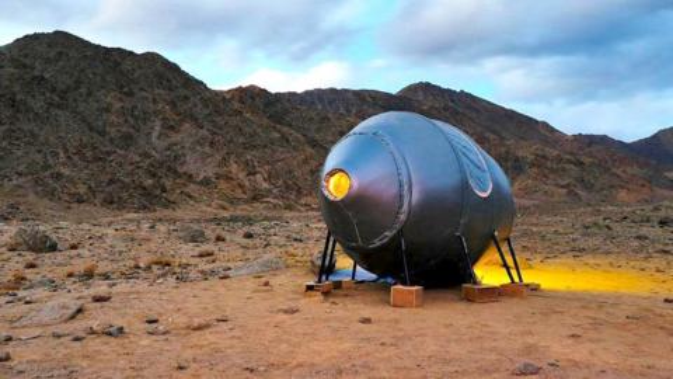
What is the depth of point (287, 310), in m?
11.10
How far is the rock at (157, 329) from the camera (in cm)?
953.1
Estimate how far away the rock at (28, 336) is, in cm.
914.1
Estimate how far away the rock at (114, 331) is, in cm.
926.6
